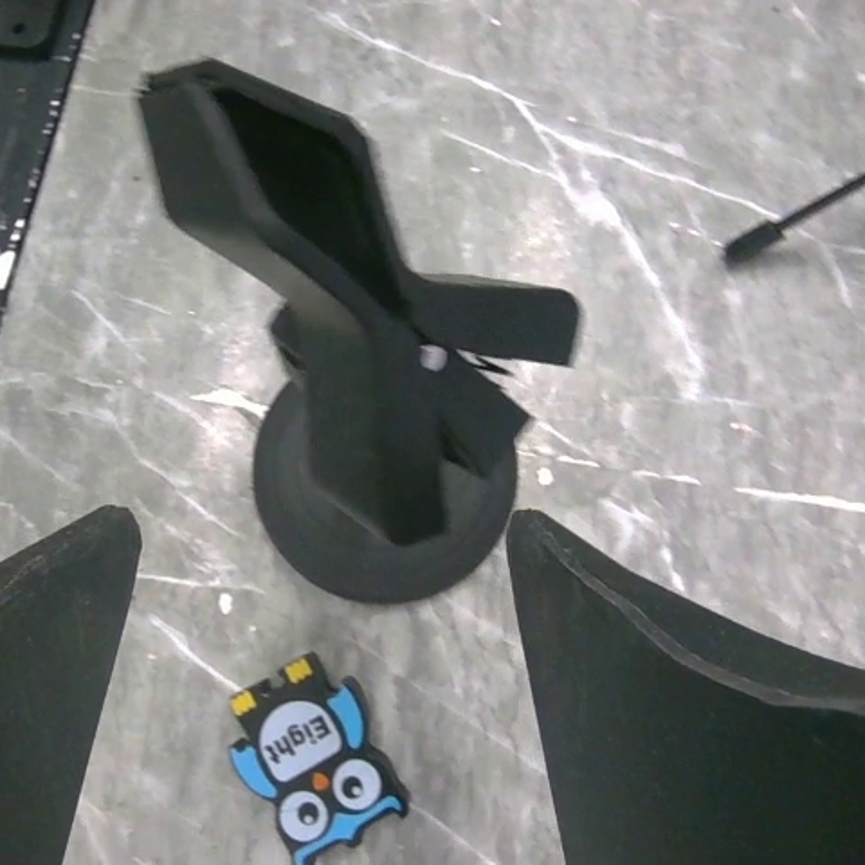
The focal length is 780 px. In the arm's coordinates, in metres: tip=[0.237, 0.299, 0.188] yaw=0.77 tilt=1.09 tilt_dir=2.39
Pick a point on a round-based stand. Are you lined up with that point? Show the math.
Round-based stand: pixel (372, 572)
Where the gripper would land if lowered vertically: (376, 568)
Offset right in the image ≈ -0.002 m
Offset up in the image ≈ -0.001 m
Image right, in the arm's axes = (cos(yaw), sin(yaw)) = (cos(0.77), sin(0.77)) = (0.718, 0.696)
Image up, in the arm's axes = (-sin(yaw), cos(yaw)) = (-0.696, 0.718)
Move = offset right · image right + offset up · image up = -0.002 · (0.718, 0.696) + (-0.001) · (-0.696, 0.718) = (-0.001, -0.002) m
New position = tip + move = (0.237, 0.299) + (-0.001, -0.002) = (0.236, 0.297) m
Distance to move = √((-0.001)² + (-0.002)²) = 0.002 m
Lined up (within 0.02 m)? 0.002 < 0.02, so yes
